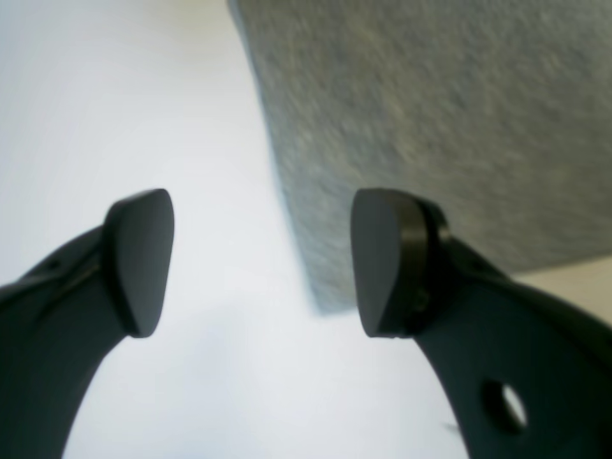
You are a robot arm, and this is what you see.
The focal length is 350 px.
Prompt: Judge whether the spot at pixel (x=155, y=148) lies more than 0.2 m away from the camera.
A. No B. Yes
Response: B

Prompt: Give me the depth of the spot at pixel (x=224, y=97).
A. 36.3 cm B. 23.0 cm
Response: B

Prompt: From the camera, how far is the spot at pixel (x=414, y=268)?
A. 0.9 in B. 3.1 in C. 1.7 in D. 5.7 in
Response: B

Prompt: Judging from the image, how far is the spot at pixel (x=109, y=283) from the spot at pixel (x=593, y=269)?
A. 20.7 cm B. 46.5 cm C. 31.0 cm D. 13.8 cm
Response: A

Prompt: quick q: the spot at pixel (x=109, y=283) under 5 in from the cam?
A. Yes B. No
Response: A

